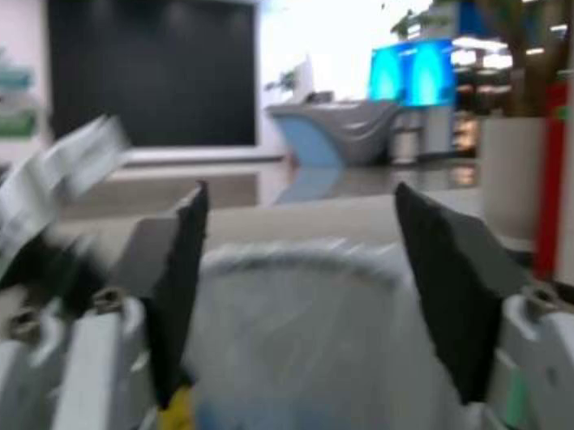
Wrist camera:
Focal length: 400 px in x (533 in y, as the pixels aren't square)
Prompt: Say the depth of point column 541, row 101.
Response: 164.3 centimeters

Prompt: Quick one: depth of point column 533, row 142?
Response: 155.0 centimeters

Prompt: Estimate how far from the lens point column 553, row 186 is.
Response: 143.5 centimeters

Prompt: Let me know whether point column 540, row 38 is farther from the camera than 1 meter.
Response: yes

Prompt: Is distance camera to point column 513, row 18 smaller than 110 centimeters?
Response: no

